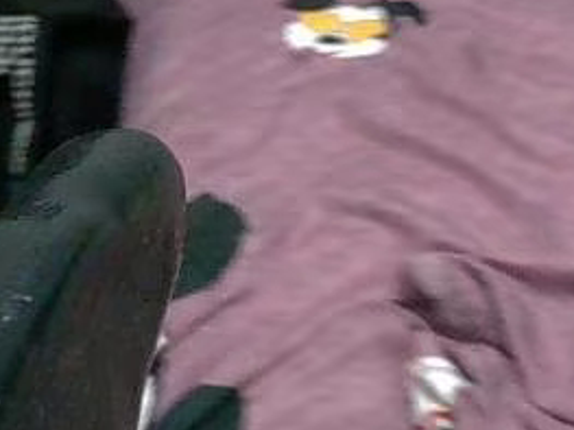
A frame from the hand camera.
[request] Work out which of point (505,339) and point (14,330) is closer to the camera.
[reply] Point (14,330) sits closer.
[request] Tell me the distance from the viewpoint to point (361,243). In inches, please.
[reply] About 20.2 inches.
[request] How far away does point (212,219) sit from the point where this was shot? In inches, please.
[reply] It's about 22.1 inches away.
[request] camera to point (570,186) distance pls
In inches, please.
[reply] I'd say 21.2 inches.
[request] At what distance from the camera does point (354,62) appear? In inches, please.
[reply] Estimated at 27.9 inches.
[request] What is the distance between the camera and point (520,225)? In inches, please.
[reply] 20.3 inches from the camera.
